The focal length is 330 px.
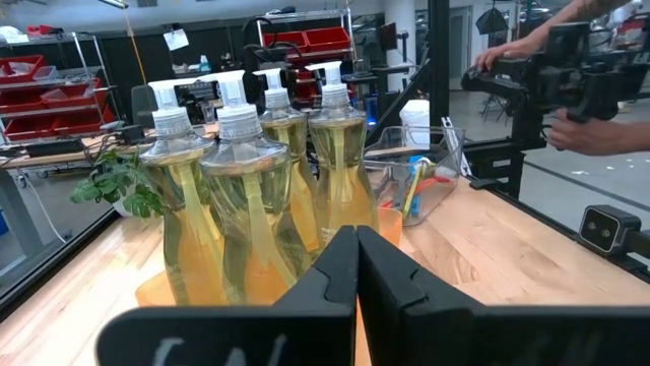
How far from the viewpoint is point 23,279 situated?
459 mm

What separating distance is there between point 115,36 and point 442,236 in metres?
5.375

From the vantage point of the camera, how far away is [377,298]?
78mm

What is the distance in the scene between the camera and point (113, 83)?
450.6 cm

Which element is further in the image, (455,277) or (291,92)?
(291,92)

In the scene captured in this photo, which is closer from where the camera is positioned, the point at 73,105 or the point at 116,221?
the point at 116,221

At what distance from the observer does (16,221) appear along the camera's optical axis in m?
2.292

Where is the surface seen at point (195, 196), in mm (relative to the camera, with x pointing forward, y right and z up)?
(267, -108, -9)

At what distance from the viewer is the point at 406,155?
2.538ft

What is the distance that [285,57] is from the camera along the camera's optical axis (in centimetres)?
61.5

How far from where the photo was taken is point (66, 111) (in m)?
4.290

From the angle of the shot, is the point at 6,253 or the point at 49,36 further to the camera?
the point at 49,36

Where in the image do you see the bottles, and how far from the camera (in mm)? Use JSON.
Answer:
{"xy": [244, 194], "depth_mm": 226}

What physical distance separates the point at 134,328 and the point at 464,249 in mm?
458

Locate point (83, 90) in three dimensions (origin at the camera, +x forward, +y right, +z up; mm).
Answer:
(4297, -3223, 1256)

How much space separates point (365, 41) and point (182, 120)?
4762 mm

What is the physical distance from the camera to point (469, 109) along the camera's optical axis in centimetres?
495.1

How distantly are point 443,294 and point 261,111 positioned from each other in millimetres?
523
